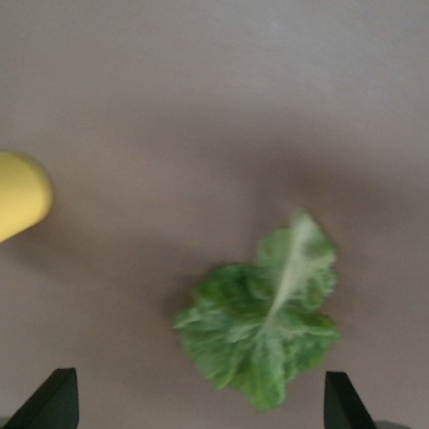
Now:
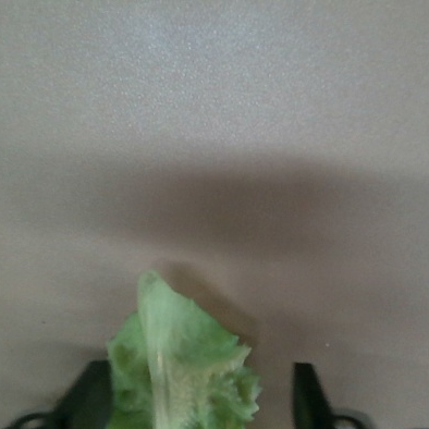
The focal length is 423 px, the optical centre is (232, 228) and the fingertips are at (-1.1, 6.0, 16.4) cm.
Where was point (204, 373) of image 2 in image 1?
[310, 265]
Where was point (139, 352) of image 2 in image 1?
[278, 248]
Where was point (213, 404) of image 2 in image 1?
[309, 282]
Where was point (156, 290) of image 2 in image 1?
[303, 218]
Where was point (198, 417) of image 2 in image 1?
[300, 287]
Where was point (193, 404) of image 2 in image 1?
[300, 280]
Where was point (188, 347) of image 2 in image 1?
[307, 249]
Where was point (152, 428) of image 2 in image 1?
[274, 288]
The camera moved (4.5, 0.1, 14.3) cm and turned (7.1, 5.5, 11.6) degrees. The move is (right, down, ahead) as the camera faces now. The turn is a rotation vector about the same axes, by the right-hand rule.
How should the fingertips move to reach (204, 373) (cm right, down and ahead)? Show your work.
In image 1: (310, 265)
Lens distortion: small
With the camera's turn undone = (310, 265) rotated by (-7.1, -5.5, -11.6) degrees = (281, 305)
Shift in x = 281 - 204 = 77 px
Pixels from centre = 281 - 232 = 49 px
Depth = (focal length · move right - pixels from centre · move ahead) / shift = (423 · 4.5 - 49 · 14.3) / 77 = (1903.5 - 700.7) / 77 = 1202.8 / 77 = 15.6 cm
Right of the camera = (x - centre x) · depth / focal length = (204 - 232) · 15.6 / 423 = -1.0 cm
Down from the camera = (y - centre y) · depth / focal length = (373 - 228) · 15.6 / 423 = 5.3 cm
Offset = (right, down, depth) - fingertips = (-1.0, 5.3, 15.6) - (-1.1, 6.0, 16.4) = (0.1, -0.7, -0.8) cm
Is that point where the fingertips would close? yes
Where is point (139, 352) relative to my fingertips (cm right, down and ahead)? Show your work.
In image 1: (278, 248)
Lens distortion: small
With the camera's turn undone = (278, 248) rotated by (-7.1, -5.5, -11.6) degrees = (246, 295)
Shift in x = 246 - 139 = 107 px
Pixels from centre = 246 - 232 = 14 px
Depth = (focal length · move right - pixels from centre · move ahead) / shift = (423 · 4.5 - 14 · 14.3) / 107 = (1903.5 - 200.2) / 107 = 1703.3 / 107 = 15.9 cm
Right of the camera = (x - centre x) · depth / focal length = (139 - 232) · 15.9 / 423 = -3.5 cm
Down from the camera = (y - centre y) · depth / focal length = (352 - 228) · 15.9 / 423 = 4.7 cm
Offset = (right, down, depth) - fingertips = (-3.5, 4.7, 15.9) - (-1.1, 6.0, 16.4) = (-2.4, -1.3, -0.5) cm
Is that point where the fingertips would close? maybe
